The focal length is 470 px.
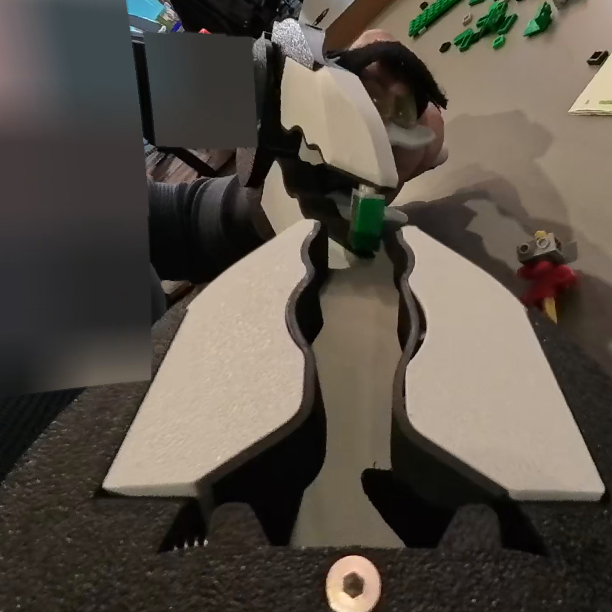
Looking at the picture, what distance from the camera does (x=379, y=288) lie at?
0.280 m

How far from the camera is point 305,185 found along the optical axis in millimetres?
196

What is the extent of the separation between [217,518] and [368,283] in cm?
23.9

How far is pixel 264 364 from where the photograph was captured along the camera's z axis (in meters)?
0.084

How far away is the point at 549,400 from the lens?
73 millimetres

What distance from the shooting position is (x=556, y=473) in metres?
0.063

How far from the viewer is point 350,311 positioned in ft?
0.958

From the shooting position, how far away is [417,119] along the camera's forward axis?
7.34 inches

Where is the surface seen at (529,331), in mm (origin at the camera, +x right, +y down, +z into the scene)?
(43, 5, 86)

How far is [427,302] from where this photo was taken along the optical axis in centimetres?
9.4

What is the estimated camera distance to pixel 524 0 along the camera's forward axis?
1.019 ft

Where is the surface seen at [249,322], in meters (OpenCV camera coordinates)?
(-0.010, 0.003, 0.093)

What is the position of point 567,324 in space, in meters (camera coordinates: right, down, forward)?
(0.104, 0.007, 0.176)
